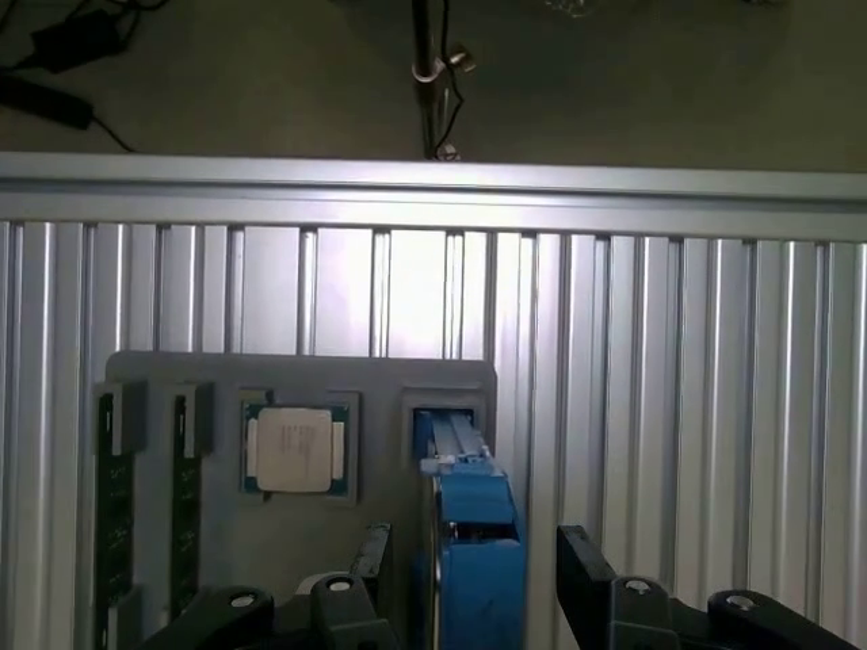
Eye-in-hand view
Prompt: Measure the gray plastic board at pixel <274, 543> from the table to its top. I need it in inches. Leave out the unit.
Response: 0.7

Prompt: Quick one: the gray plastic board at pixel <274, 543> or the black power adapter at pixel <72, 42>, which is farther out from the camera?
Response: black power adapter

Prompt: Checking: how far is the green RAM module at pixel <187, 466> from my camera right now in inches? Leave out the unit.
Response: 10.6

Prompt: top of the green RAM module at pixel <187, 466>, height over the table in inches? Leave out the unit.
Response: 0.8

